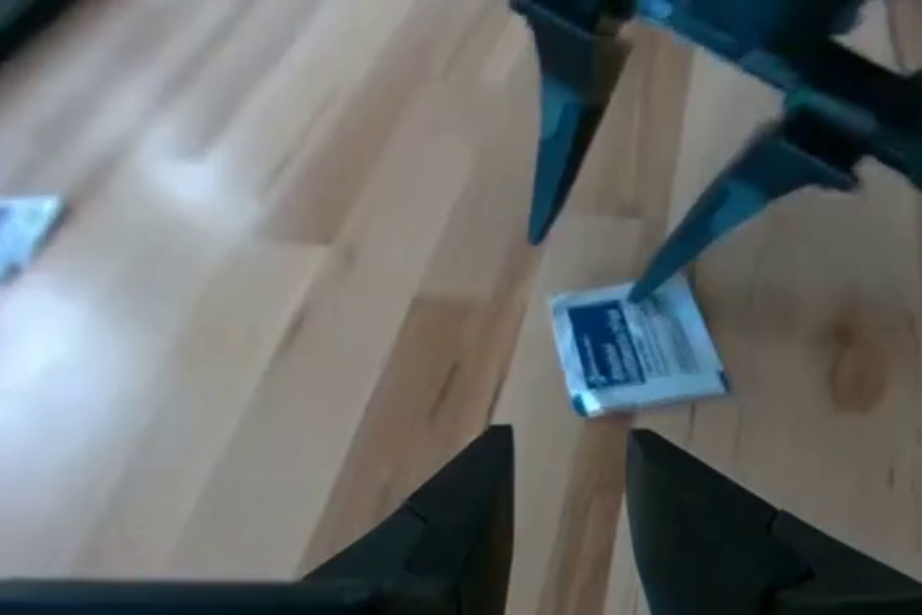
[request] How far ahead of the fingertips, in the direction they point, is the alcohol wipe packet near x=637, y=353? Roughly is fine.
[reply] ~4 in.
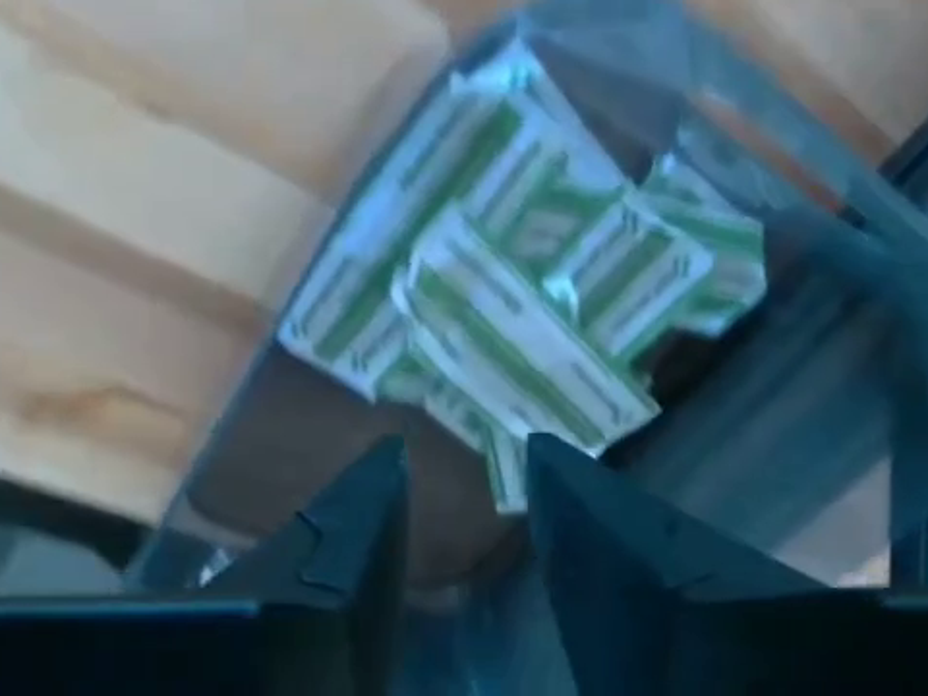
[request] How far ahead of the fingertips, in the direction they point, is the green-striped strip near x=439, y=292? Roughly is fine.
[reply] ~3 in.
